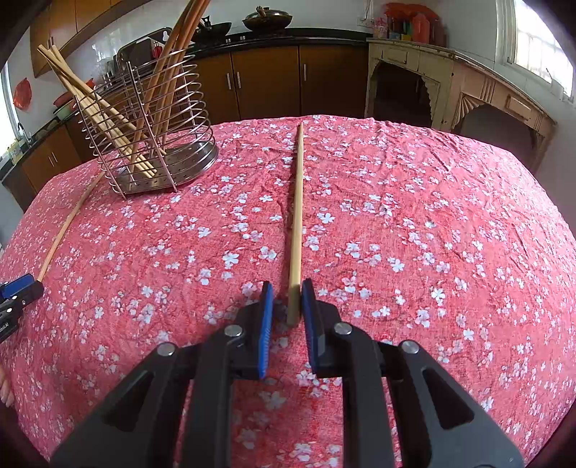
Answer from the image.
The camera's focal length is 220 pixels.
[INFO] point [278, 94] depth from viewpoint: 1.107 metres
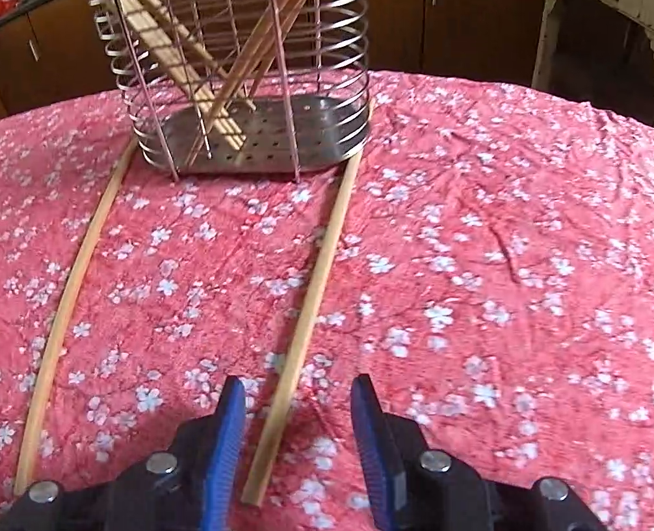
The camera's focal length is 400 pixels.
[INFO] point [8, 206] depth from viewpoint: 0.233 metres
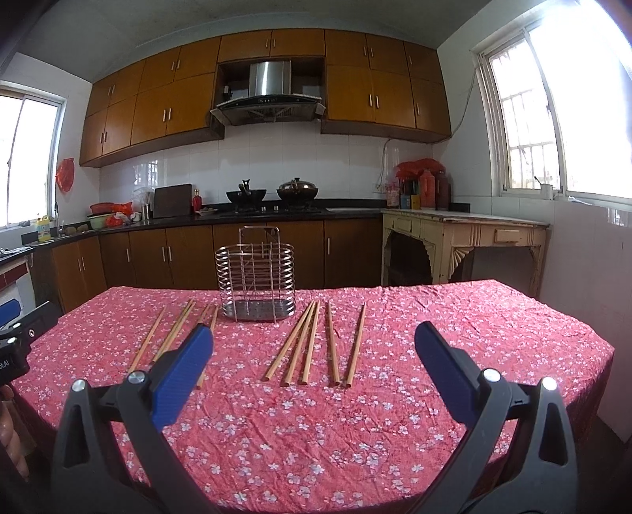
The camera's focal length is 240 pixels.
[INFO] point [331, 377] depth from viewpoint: 0.283 metres
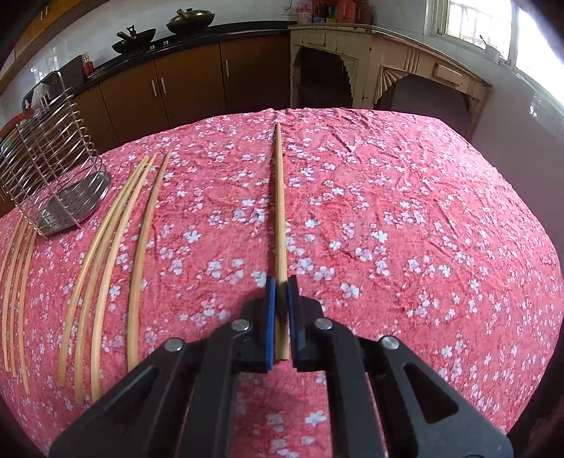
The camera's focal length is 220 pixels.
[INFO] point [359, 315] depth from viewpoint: 0.117 metres
